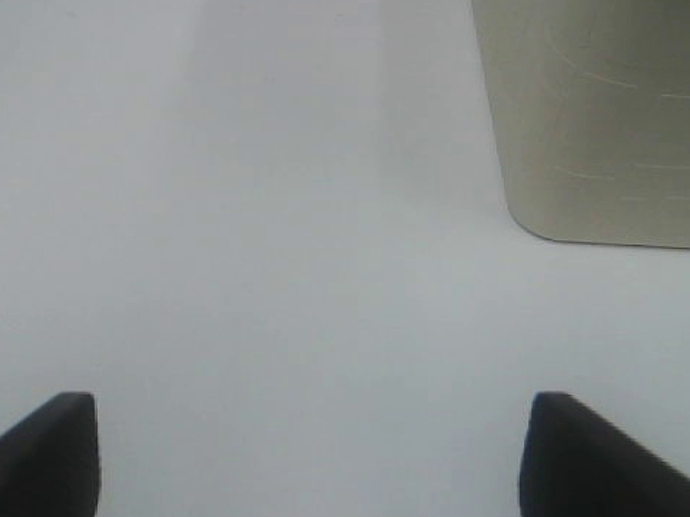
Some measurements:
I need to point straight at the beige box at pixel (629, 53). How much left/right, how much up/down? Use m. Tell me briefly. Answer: Shift it 0.157 m right and 0.038 m up.
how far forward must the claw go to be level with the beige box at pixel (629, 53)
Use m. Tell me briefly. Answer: Close to 0.258 m.
